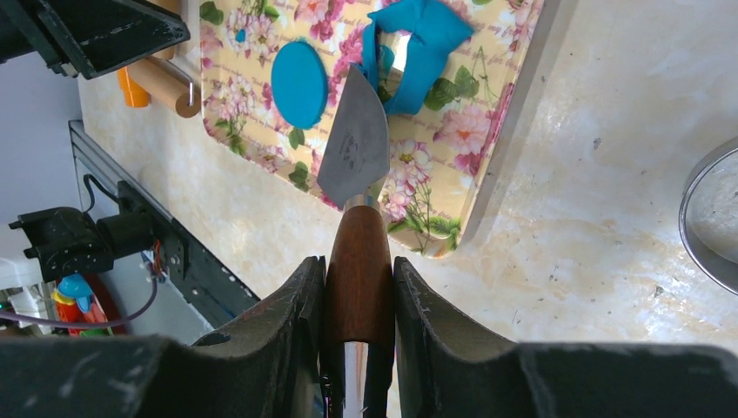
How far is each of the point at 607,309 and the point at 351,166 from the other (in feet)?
0.577

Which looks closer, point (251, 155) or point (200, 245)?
point (251, 155)

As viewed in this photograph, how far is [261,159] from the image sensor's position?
352mm

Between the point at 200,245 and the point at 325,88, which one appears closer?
the point at 325,88

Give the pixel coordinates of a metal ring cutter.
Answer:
(714,219)

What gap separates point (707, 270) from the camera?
15.2 cm

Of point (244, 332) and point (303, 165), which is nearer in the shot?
point (244, 332)

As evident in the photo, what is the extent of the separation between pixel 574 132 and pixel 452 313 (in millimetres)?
158

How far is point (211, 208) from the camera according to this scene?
0.460 meters

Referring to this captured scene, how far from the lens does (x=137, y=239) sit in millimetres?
537

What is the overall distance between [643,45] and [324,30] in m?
0.199

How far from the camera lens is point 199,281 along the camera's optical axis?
52.3 cm

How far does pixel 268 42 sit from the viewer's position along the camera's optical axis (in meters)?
0.315

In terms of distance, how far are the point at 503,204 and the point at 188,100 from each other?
336 millimetres

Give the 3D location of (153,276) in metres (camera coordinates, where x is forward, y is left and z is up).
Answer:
(0.621, 0.359, -0.108)

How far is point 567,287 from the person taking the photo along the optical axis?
0.225 meters

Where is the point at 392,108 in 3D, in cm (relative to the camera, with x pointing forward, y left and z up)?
(23.8, -1.4, 6.5)

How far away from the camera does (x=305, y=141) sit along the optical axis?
1.056 feet
